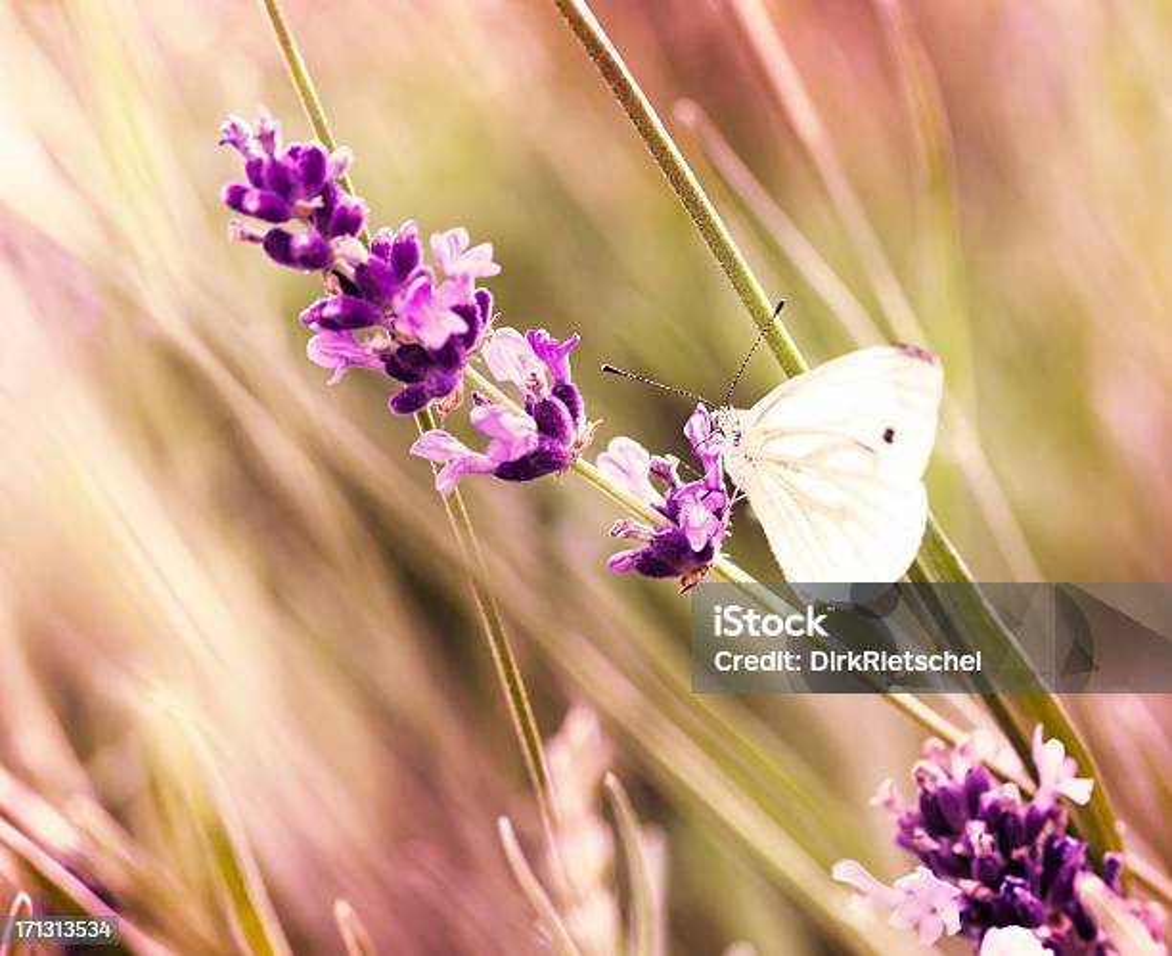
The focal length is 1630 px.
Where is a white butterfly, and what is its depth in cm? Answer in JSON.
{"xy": [841, 464], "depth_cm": 18.5}
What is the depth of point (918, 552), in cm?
17.0
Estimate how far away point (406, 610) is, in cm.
23.1
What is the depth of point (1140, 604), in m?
0.21
